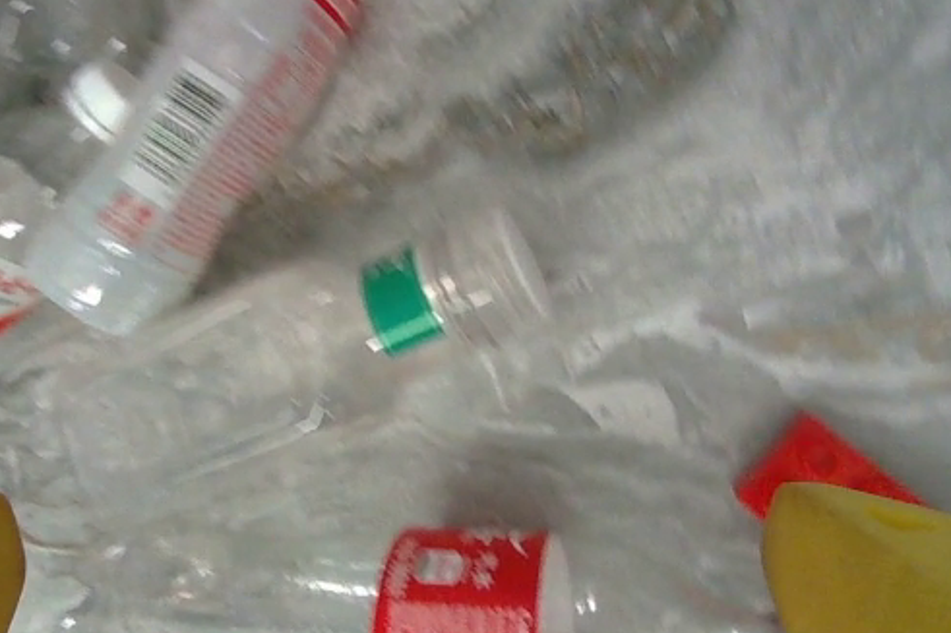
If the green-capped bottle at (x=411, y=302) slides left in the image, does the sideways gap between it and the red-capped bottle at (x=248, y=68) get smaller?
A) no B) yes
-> B
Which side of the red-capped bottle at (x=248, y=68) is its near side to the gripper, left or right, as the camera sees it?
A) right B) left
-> A
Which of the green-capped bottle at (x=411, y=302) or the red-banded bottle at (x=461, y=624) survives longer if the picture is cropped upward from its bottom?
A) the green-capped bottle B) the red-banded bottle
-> A
